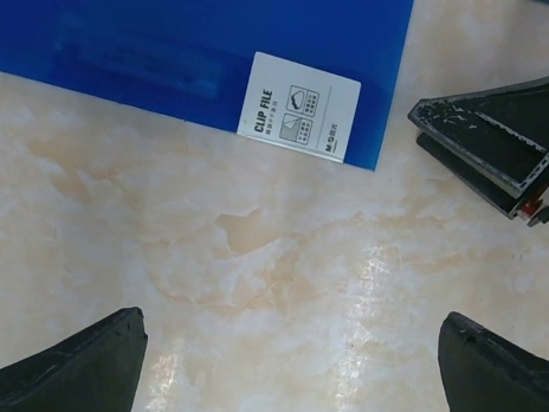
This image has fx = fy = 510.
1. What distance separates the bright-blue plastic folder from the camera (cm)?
31.4
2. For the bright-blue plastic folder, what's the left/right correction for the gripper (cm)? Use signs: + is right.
-8.6
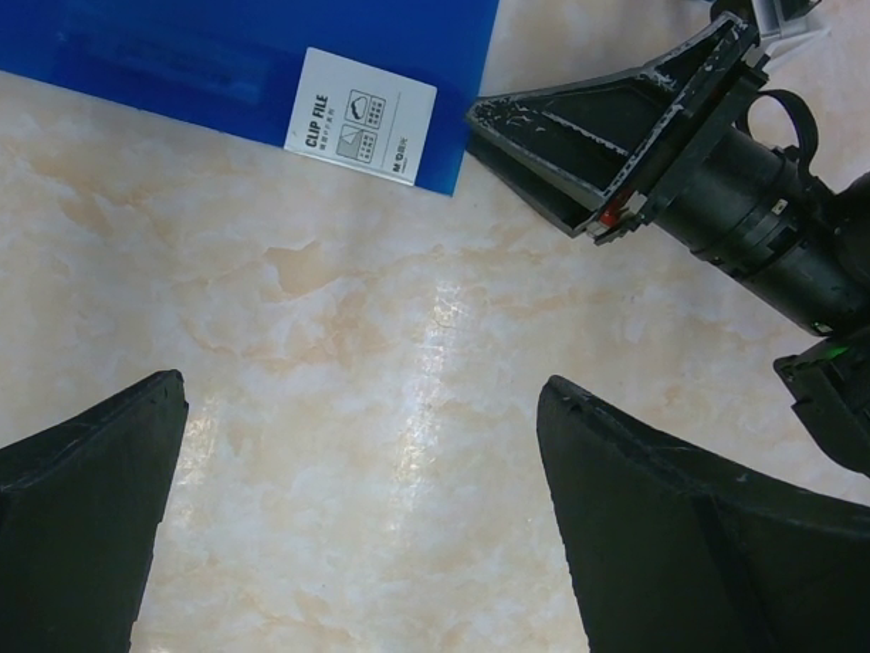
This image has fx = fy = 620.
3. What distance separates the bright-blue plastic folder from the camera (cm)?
30.6
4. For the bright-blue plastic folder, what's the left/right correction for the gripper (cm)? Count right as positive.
-8.9
